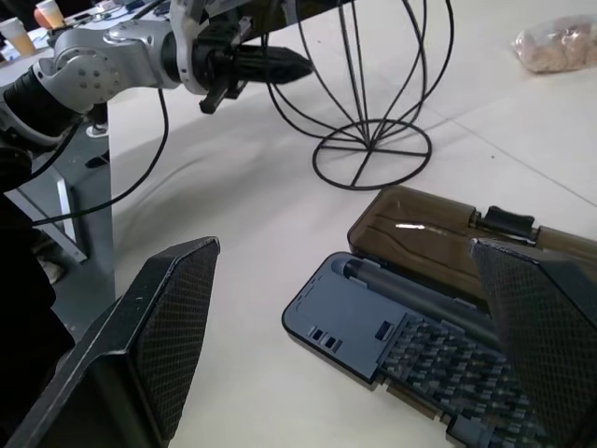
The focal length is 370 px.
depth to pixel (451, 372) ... 221 mm
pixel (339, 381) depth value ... 240 mm
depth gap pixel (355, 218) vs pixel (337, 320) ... 79 mm
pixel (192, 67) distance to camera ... 335 mm
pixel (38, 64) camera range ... 323 mm
